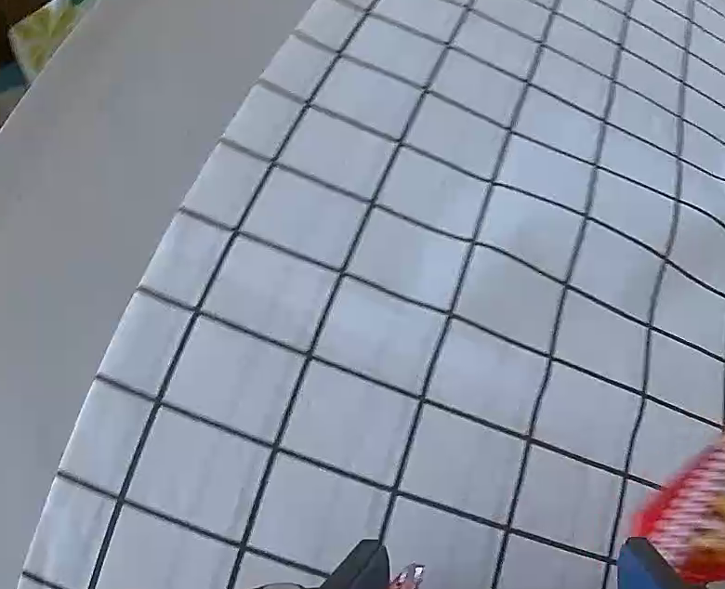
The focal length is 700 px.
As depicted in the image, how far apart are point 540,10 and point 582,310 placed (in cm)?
20.5

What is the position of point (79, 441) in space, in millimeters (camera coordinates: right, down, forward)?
(-106, 50, 239)

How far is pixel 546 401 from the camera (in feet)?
0.930

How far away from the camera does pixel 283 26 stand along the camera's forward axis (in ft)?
1.126

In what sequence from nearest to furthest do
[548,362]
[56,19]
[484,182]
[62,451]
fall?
[62,451] → [548,362] → [484,182] → [56,19]

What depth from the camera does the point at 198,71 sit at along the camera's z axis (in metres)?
0.320

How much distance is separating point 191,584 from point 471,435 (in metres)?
0.123

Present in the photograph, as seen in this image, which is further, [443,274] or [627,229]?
[627,229]

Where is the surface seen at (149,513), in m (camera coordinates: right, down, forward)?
(-0.079, 0.075, 0.234)

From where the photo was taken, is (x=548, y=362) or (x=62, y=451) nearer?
(x=62, y=451)

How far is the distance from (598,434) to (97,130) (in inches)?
10.28

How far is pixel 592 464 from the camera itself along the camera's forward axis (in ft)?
0.906

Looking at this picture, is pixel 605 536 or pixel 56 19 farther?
pixel 56 19

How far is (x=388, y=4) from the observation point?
36.6 centimetres

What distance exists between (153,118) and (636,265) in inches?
9.48

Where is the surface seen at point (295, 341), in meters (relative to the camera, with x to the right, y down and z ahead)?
(-0.027, 0.018, 0.272)

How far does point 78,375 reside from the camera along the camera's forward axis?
0.250 meters

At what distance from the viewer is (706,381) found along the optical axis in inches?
12.06

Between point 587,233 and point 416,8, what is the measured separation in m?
0.161

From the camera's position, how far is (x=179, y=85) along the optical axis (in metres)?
0.314

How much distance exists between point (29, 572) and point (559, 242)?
0.267 metres

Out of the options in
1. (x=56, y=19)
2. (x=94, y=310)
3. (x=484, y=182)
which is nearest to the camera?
(x=94, y=310)

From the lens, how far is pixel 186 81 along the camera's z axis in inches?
12.46
